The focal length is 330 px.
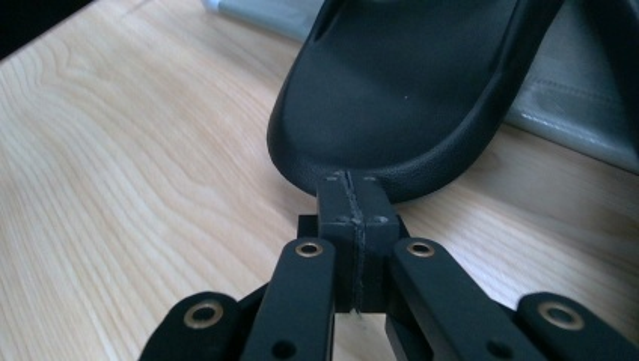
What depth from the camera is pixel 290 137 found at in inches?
4.76

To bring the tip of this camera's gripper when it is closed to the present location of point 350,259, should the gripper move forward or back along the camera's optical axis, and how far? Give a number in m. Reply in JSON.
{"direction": "back", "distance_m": 0.033}

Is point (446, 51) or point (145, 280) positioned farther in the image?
point (145, 280)

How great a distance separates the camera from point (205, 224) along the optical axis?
16.0cm

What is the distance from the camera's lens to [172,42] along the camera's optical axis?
26.1 centimetres

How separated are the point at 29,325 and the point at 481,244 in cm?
20.6

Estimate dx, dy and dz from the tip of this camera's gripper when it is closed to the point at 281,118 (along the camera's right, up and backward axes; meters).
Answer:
(-0.024, 0.031, -0.017)

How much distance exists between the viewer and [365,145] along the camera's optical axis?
11.2 centimetres

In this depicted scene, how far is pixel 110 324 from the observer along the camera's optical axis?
144mm

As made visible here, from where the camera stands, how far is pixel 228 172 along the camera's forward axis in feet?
0.572

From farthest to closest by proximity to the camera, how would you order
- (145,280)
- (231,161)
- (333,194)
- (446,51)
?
(231,161) > (145,280) > (446,51) > (333,194)

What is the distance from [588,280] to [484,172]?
5.2 cm

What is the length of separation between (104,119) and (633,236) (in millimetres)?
290

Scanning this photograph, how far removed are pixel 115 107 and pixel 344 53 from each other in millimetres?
176

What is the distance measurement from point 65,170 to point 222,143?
11.1 cm

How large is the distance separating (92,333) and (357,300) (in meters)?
0.132

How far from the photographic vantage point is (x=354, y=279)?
0.080 meters

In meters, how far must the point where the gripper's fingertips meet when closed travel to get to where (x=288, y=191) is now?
0.052

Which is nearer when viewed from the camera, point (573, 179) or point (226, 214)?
point (573, 179)

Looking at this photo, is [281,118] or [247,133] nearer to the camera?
[281,118]

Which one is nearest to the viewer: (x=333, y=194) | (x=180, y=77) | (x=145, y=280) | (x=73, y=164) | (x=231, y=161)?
(x=333, y=194)

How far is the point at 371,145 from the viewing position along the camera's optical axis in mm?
112

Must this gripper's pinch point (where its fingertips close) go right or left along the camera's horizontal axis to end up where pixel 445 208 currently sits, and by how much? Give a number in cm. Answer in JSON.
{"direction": "right", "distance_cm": 4.4}

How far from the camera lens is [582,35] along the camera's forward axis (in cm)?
14.0

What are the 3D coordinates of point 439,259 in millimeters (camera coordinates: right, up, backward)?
(25, -17, -69)

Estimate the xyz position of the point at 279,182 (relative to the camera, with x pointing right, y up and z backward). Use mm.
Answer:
(-19, -1, -163)

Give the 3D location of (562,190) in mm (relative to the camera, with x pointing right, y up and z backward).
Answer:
(96, -4, -128)
